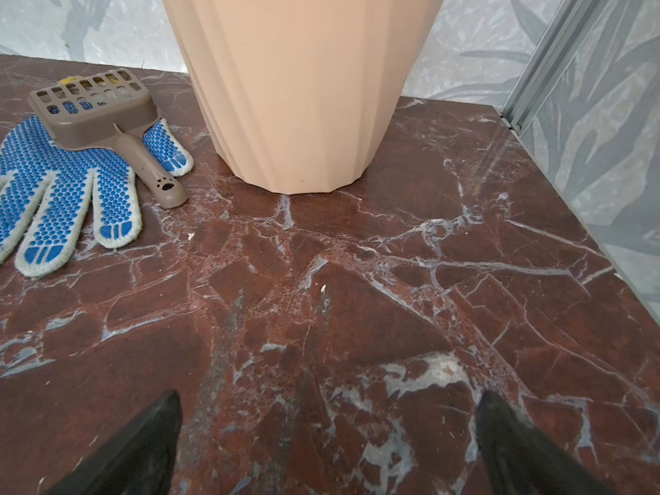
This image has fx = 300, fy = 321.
Estimate the distance from the fingertips to the glove. Round it.
0.27 m
